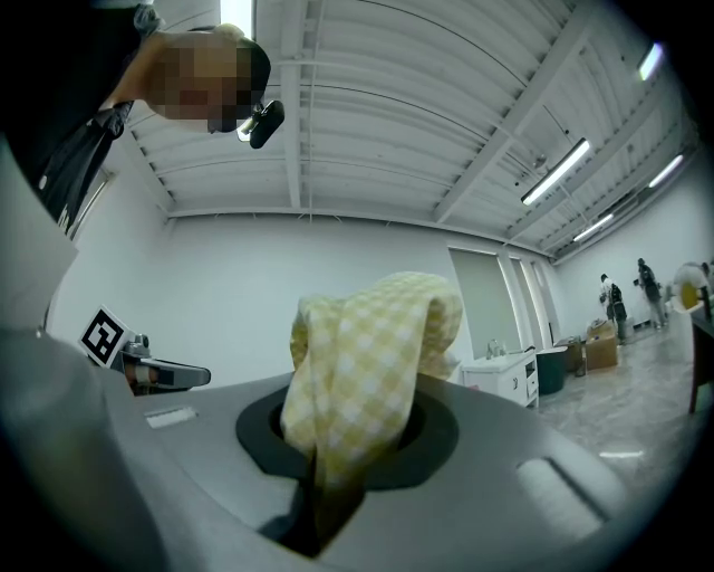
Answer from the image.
### Guess how far the point at [421, 200] is from the lens. Measure in m.
2.0 m

### Estimate the distance from the camera to the point at [373, 210]. Measure in m.
2.0 m

### For this image, determine the depth of the point at [360, 156]. Measure in m.
1.5 m

### Where along the depth axis is the point at [233, 292], counting from the camera? Measure in m.
1.5 m

### What distance separates the point at [318, 135] from the camera? Measure in m.
1.2 m

### Is the point at [493, 150] out past 3 m from the camera?
no

